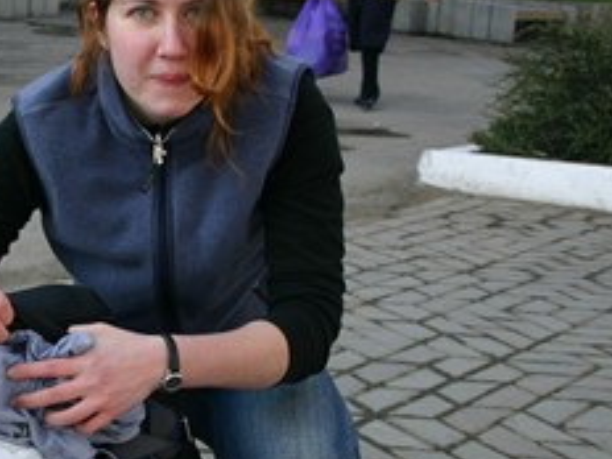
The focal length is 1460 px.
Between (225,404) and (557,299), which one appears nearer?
(225,404)

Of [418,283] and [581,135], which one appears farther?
[581,135]

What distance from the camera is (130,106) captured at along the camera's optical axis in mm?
2983

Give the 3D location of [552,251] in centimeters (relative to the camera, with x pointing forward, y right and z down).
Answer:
(782, 127, 12)

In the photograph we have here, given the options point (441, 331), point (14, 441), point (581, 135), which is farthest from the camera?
point (581, 135)

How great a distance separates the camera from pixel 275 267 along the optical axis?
9.85 ft

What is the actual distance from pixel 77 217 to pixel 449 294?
3832 millimetres

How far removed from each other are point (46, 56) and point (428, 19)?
8545mm

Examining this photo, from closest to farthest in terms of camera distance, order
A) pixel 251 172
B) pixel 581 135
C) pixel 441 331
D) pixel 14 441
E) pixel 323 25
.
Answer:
pixel 14 441, pixel 251 172, pixel 441 331, pixel 581 135, pixel 323 25

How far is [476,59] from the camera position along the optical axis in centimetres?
1850

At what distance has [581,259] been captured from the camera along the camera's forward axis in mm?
7675

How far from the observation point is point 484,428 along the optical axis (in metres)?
4.91

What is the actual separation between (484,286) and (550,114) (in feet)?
9.74

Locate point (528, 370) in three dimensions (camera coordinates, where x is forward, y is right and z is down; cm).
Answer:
(561, 82, 53)

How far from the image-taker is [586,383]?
5514 millimetres

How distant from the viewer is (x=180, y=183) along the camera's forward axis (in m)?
2.98

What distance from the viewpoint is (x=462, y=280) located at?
274 inches

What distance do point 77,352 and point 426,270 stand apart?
468 cm

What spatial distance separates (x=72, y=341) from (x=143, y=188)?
537 mm

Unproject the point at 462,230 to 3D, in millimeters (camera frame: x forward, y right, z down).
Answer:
(8176, 847, 9)

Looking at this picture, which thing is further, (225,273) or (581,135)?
(581,135)

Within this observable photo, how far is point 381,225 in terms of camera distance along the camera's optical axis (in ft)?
26.7

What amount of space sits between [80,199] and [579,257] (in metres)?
5.08
